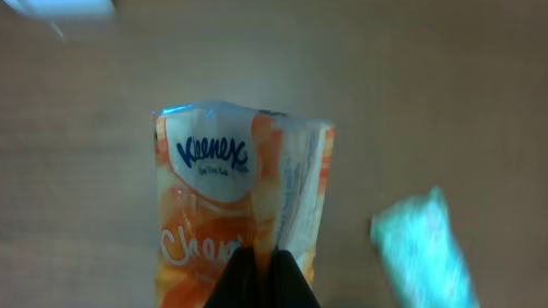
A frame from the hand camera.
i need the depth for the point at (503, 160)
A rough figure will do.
0.38m

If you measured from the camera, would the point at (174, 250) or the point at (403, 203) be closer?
the point at (174, 250)

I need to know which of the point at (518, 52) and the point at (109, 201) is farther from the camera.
the point at (518, 52)

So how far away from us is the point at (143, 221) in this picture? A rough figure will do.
0.33m

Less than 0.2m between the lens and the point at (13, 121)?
no

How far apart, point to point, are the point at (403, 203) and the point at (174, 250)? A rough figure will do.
0.30m

